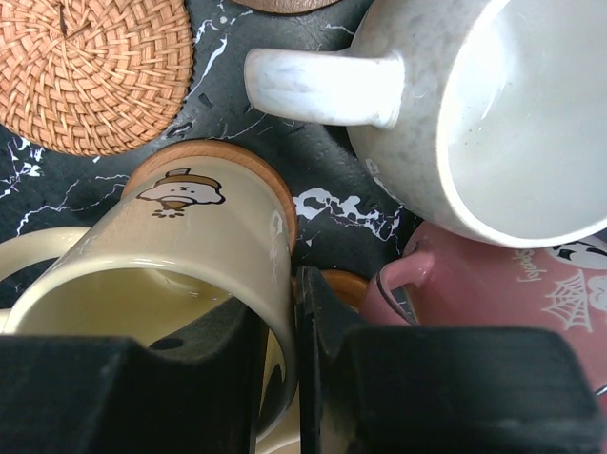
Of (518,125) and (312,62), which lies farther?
(518,125)

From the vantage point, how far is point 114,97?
0.162 metres

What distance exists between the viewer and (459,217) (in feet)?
0.332

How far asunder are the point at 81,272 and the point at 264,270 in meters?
0.046

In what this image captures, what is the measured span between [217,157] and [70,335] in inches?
3.68

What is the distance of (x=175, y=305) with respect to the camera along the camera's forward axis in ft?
0.570

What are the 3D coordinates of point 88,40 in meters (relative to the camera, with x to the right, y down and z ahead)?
(-0.088, -0.076, 0.152)

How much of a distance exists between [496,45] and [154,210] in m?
0.151

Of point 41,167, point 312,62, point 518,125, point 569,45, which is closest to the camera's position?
point 312,62

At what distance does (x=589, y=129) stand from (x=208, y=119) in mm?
151

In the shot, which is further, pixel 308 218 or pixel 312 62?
pixel 308 218

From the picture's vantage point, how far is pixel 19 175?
0.178 meters

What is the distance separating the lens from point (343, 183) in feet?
0.639

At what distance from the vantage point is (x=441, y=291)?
0.154m

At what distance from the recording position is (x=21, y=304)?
9.3 centimetres

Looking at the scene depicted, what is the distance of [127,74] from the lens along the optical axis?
15.9 centimetres

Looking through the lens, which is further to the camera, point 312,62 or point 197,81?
point 197,81

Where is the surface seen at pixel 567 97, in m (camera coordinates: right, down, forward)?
(0.097, -0.048, 0.136)

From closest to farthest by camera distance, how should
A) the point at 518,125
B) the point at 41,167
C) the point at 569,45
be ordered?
the point at 569,45 < the point at 518,125 < the point at 41,167

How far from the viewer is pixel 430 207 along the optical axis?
110 millimetres

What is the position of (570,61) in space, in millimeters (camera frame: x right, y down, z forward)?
(95, -59, 133)

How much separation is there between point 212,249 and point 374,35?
0.257 feet

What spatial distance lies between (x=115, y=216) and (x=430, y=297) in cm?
12.6
